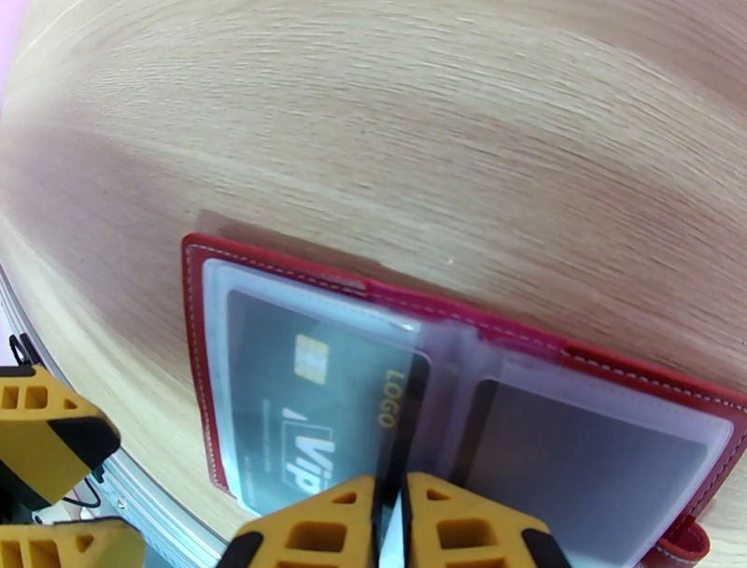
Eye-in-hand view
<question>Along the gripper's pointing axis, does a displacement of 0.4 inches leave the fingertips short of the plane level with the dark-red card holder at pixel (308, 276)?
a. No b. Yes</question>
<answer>b</answer>
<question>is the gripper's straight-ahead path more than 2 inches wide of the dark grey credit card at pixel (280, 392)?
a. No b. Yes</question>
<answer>a</answer>
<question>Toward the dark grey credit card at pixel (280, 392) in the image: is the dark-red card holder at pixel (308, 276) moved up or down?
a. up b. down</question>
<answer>b</answer>
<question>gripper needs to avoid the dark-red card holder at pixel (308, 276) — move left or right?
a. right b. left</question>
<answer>a</answer>
